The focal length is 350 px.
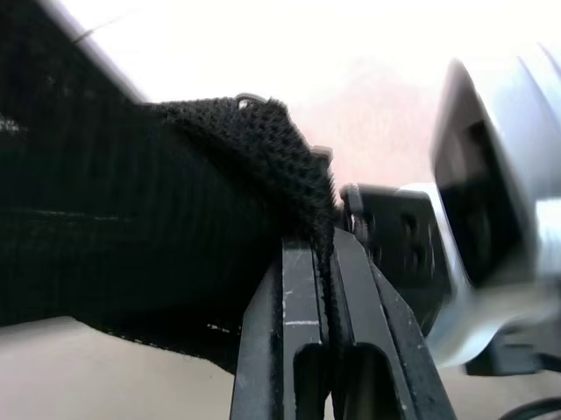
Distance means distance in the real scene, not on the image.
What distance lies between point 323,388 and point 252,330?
0.017 m

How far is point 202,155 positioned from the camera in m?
0.078

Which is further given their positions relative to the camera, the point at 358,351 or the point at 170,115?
the point at 170,115

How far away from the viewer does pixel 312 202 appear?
8.0 centimetres

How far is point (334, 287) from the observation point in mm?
68

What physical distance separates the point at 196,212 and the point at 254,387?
36 millimetres

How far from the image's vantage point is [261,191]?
0.270 feet

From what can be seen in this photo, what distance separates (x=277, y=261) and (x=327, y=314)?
0.60 inches

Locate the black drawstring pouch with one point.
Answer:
[149,254]

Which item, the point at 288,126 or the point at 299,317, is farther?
the point at 288,126

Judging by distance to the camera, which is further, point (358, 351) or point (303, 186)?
point (303, 186)

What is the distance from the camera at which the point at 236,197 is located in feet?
0.258

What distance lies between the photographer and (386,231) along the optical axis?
10.5cm

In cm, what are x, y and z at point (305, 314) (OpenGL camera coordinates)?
(0.4, -1.8, -6.1)

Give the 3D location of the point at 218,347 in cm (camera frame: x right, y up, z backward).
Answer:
(-1.7, -3.6, -9.2)

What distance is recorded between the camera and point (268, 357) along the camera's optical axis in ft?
0.184

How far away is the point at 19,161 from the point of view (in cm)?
6.1

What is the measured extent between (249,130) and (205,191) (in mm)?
22
